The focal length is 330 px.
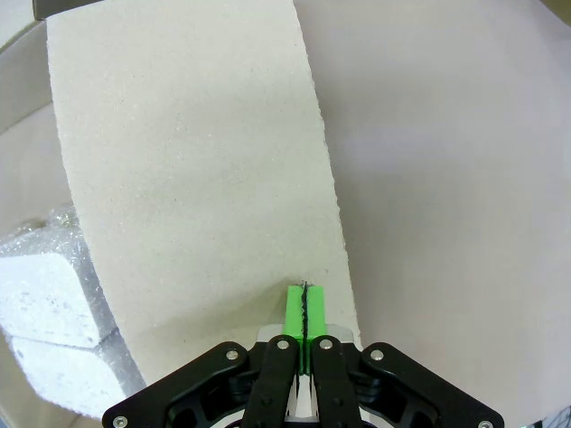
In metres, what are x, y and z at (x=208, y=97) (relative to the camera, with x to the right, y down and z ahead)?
(-0.032, -0.049, 0.128)

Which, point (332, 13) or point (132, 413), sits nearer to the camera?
point (132, 413)

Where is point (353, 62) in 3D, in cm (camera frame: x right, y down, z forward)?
(4.3, -9.7, 19.1)

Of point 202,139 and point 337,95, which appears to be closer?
point 202,139

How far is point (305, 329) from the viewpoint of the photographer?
4.59 inches

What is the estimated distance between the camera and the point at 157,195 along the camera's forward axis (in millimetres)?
127

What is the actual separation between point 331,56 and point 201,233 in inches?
5.46

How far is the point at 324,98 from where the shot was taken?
19.8 cm

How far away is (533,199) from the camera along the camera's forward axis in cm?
19.5

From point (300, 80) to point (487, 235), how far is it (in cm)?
17.2

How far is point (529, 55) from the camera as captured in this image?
17.1cm

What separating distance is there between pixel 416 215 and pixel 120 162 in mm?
180

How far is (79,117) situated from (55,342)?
0.172 m

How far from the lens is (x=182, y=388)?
0.083m

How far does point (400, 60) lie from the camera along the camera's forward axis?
0.187 m

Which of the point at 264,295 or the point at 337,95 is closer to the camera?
the point at 264,295

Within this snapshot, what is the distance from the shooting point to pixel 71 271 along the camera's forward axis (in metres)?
0.165

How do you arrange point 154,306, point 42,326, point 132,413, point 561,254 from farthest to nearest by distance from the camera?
1. point 561,254
2. point 42,326
3. point 154,306
4. point 132,413

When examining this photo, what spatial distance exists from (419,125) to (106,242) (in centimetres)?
19.2

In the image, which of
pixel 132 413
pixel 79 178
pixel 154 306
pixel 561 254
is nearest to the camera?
pixel 132 413

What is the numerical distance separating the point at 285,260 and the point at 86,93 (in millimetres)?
113

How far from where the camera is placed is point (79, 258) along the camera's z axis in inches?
6.68

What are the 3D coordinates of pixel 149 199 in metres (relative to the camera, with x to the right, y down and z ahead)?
(-0.056, -0.006, 0.127)
